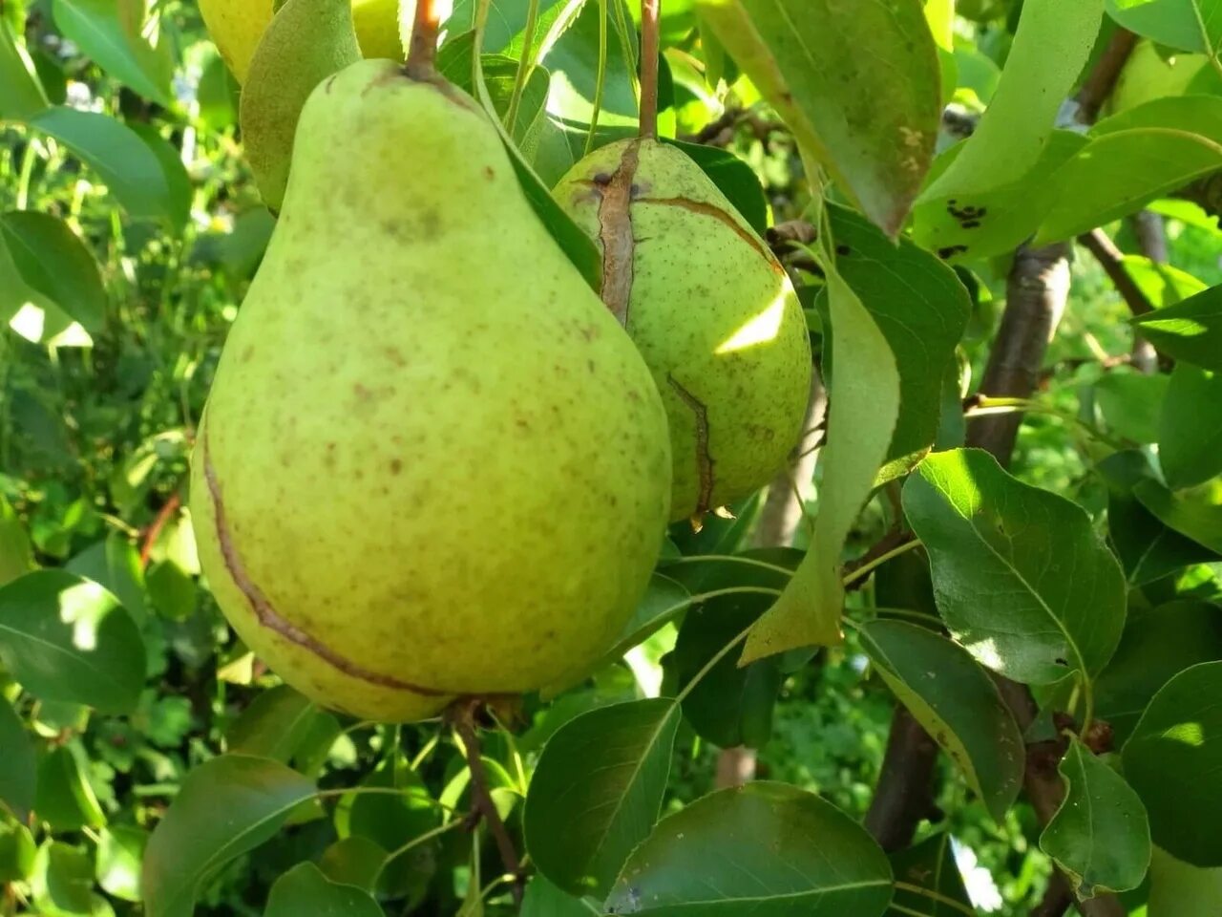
Input: When you look at this picture and think about how far things are from the camera, which would you say is nearer, the large green pear at (422,423) or the second pear at (698,315)? Reply in plain English.
Output: Going with the large green pear.
Input: Test: the large green pear at (422,423) width greater than 4.2 cm? (Y/N)
Output: Y
Input: how far away is the green leaf at (840,479) from the camera in this shot
Give it in cm. Reply in plain English.
Output: It's roughly 29.2 cm from the lens.
